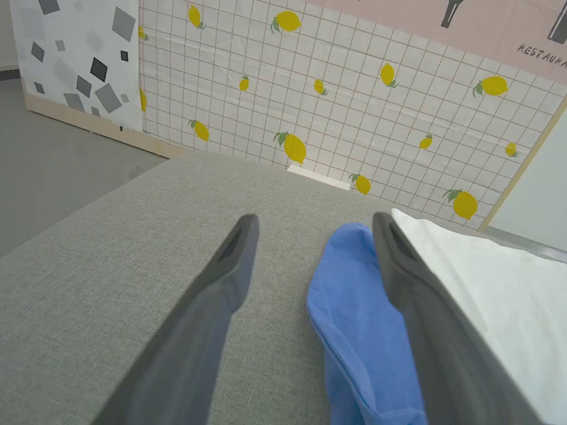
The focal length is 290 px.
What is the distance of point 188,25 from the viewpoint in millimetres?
843

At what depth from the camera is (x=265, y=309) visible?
238mm

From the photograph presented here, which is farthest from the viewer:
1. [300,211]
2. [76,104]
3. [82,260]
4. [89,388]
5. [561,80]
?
[76,104]

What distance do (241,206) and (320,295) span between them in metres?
0.160

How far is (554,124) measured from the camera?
0.702 meters

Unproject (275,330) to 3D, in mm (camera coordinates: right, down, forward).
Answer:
(-6, 89, 225)

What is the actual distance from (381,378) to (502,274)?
0.836 ft

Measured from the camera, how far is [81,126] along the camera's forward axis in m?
1.144

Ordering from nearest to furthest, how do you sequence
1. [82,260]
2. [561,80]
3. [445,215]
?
[82,260] < [561,80] < [445,215]

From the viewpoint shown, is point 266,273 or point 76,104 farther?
point 76,104

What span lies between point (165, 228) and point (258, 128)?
0.710 metres

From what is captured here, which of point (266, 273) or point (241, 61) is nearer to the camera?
point (266, 273)

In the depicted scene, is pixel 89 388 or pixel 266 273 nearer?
pixel 89 388

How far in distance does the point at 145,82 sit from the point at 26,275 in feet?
3.007

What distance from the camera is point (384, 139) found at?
852 mm

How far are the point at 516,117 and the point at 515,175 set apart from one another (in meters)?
0.168

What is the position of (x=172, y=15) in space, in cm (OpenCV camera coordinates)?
(-32.6, -57.7, 84.2)

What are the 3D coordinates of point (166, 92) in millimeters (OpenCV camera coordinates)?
(-387, -398, 970)

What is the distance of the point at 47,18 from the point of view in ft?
3.096

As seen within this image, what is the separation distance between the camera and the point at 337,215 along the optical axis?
37.6cm

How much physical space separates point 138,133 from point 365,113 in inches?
31.77

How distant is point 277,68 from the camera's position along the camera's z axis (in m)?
0.839

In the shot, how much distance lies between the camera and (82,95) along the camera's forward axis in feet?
3.488
